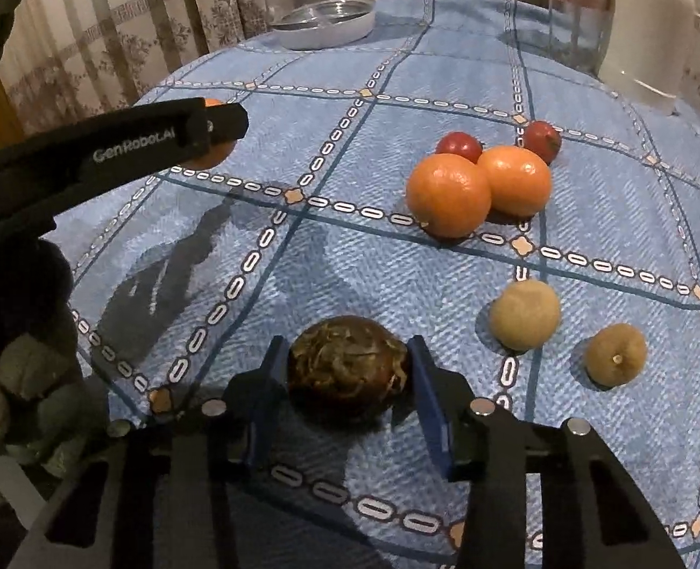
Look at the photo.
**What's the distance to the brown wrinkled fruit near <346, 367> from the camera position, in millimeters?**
103 millimeters.

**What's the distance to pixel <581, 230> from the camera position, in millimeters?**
147 millimeters.

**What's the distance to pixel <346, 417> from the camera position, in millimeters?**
103 millimeters.

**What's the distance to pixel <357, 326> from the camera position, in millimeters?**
115 millimeters.

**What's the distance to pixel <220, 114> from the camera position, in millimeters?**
128 millimeters.

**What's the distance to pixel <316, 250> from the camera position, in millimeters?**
160 millimeters.

